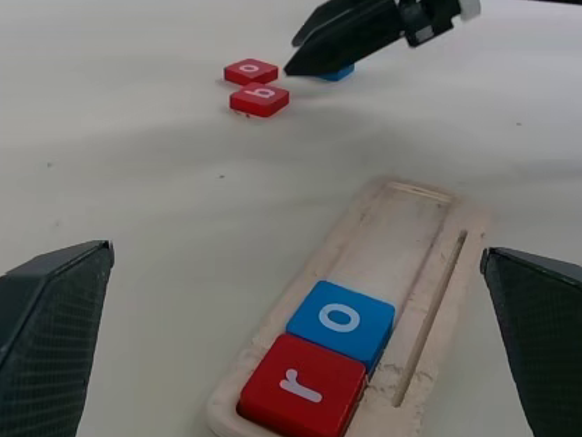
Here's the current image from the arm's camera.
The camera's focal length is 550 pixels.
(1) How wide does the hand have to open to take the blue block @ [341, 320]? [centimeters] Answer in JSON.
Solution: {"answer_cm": 3.0}
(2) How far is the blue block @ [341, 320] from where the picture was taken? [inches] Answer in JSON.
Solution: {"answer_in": 7.3}
